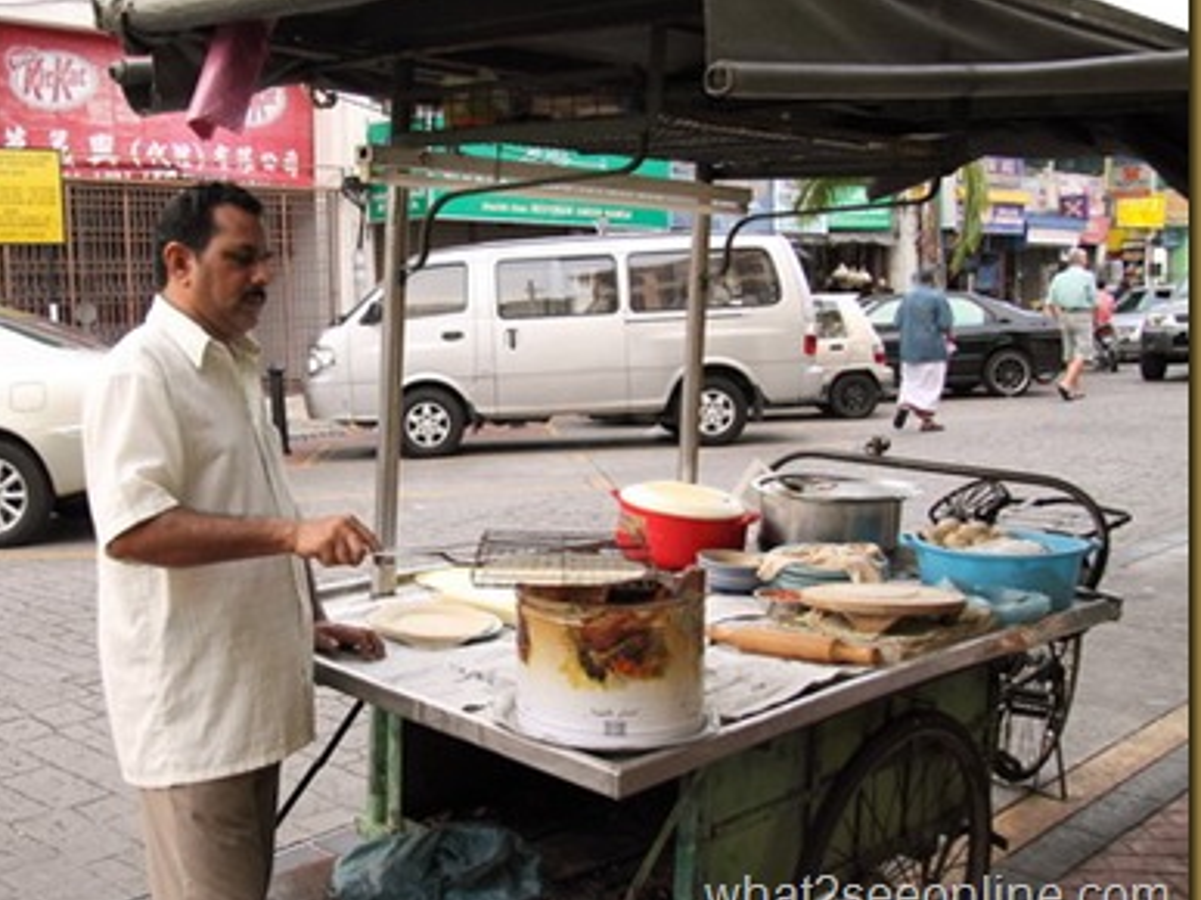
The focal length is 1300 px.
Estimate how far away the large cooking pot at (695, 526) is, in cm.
339.5
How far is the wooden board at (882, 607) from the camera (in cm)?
279.9
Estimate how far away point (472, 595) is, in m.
3.256
